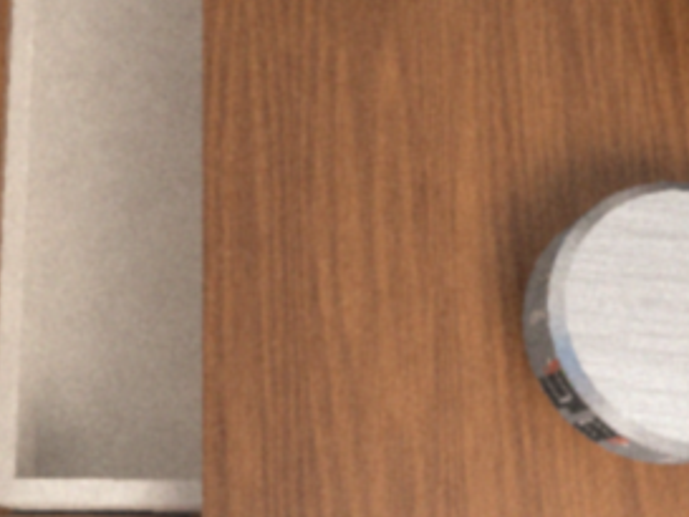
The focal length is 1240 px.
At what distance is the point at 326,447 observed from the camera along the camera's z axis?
0.401 meters

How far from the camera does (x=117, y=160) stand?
52.3 cm

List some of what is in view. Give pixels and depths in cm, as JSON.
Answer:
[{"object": "can", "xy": [675, 326], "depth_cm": 39.0}]

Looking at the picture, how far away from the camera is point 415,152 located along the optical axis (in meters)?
0.428

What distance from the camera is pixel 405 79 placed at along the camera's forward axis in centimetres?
43.3

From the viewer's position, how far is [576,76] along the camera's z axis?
44.3 centimetres

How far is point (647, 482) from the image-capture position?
415 millimetres

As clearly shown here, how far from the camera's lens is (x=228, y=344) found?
40.4 cm
